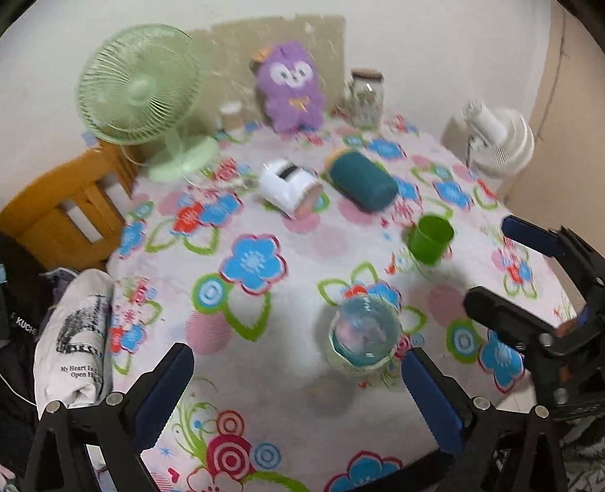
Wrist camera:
Pixel (230,214) and pixel (428,251) differ in depth, and the closer of them is pixel (428,251).
Pixel (115,246) lies at roughly 0.642 m from the camera.
distance from pixel (230,214) to pixel (311,125) is roughly 0.311 m
